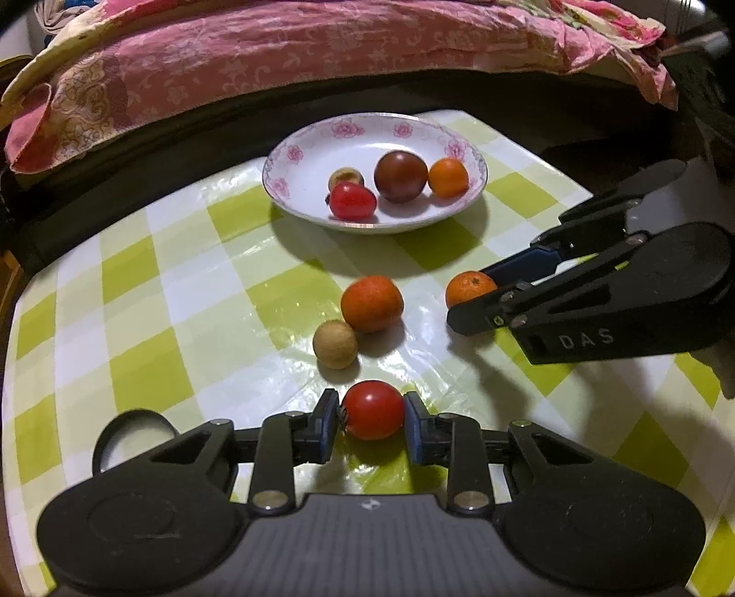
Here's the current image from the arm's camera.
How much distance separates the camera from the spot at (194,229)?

Somewhere near 0.256 m.

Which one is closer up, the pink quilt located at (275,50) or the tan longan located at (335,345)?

The closer one is the tan longan.

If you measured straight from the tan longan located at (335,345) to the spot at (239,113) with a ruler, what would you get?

Estimated: 0.265 m.

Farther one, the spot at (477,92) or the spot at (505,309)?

The spot at (477,92) lies farther out.

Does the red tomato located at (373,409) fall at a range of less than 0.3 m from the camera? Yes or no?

Yes.

